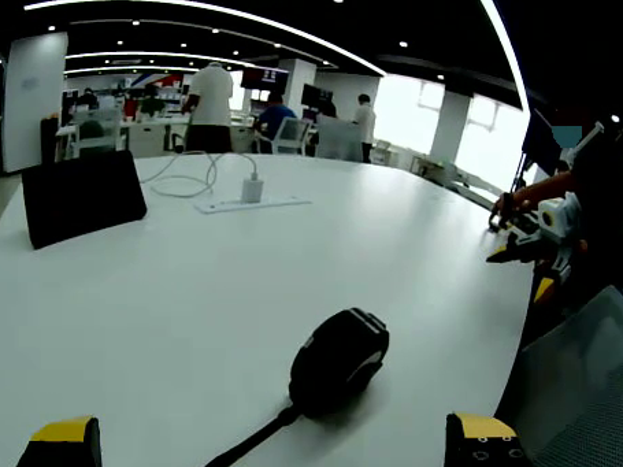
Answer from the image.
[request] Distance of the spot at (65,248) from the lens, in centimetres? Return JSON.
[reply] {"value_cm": 34.0}
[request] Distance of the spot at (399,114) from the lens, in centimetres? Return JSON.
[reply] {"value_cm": 599.4}
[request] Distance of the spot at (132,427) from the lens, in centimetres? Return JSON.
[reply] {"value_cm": 15.5}
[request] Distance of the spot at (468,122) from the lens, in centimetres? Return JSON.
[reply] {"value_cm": 495.0}
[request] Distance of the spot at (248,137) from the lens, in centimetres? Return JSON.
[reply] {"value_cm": 355.3}
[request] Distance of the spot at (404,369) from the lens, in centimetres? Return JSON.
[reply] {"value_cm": 28.7}
